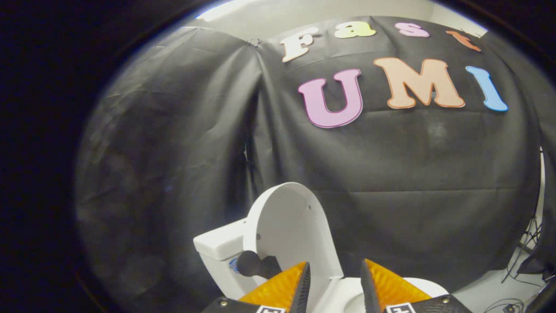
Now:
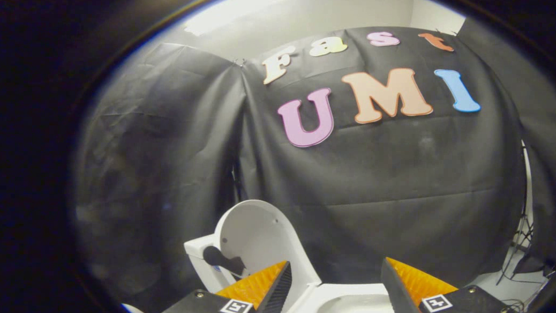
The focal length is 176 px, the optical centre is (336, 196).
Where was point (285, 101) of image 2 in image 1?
[307, 79]
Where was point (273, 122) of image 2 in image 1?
[293, 101]
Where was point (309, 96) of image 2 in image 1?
[336, 76]
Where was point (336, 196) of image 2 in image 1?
[361, 183]
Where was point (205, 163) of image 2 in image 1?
[216, 143]
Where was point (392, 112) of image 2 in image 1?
[426, 101]
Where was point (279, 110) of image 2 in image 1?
[300, 88]
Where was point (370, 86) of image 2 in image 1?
[403, 71]
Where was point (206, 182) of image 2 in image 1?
[216, 163]
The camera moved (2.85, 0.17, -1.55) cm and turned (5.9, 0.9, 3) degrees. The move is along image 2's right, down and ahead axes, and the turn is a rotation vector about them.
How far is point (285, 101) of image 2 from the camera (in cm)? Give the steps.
In image 1: (307, 79)
Lens distortion: too large to triangulate
Estimated depth ~ 25.6 cm
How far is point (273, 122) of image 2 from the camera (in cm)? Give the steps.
In image 1: (293, 101)
Lens distortion: too large to triangulate
Estimated depth ~ 27.1 cm
